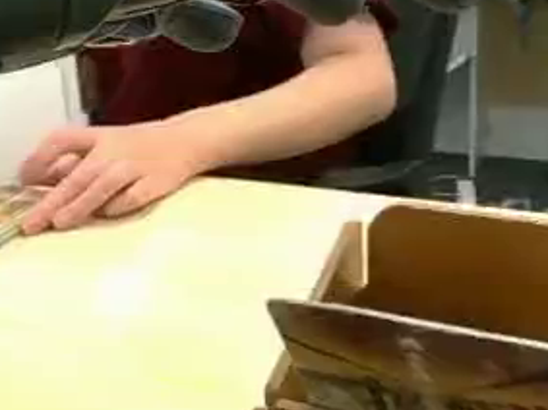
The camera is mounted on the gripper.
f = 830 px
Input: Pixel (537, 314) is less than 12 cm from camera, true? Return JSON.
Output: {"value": false}
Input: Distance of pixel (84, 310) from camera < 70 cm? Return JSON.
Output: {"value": true}
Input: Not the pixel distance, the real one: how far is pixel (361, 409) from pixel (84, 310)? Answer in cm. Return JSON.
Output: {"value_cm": 32.3}
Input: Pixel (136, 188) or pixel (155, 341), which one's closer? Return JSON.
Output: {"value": "pixel (155, 341)"}
